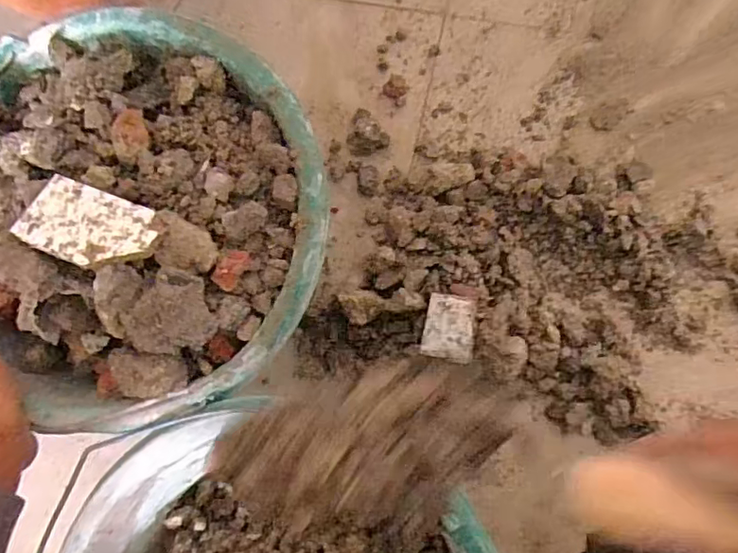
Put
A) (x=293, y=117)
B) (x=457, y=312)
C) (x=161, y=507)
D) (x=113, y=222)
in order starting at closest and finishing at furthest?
(x=113, y=222) < (x=293, y=117) < (x=161, y=507) < (x=457, y=312)

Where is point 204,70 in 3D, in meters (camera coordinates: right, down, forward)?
(-0.106, -0.133, 0.358)

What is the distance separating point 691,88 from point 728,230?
127mm

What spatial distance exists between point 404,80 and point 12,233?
0.347m

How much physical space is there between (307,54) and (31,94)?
0.789 ft

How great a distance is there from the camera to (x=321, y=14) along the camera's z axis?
0.528 metres

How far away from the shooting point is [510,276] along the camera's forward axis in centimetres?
45.9

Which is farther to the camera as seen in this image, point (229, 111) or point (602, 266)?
point (602, 266)

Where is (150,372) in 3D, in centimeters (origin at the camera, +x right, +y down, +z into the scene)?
(-13.2, 5.8, 33.5)

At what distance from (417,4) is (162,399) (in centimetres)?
41.9

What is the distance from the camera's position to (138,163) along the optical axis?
33.2 centimetres

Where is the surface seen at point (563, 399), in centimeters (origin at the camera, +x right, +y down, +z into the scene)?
(16.2, 10.2, 46.3)

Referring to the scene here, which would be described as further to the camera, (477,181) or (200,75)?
(477,181)

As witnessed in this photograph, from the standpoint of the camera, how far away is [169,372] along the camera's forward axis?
1.096ft

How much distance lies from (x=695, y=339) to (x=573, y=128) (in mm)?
208

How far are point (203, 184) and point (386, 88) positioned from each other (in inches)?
9.76

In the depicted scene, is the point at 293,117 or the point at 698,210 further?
the point at 698,210

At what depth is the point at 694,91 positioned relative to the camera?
0.481 metres

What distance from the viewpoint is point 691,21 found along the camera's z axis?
48.7cm

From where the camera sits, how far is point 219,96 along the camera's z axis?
366mm

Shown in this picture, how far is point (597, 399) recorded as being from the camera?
0.451 meters

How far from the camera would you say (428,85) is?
51.4 centimetres

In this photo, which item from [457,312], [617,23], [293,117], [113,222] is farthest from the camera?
[617,23]
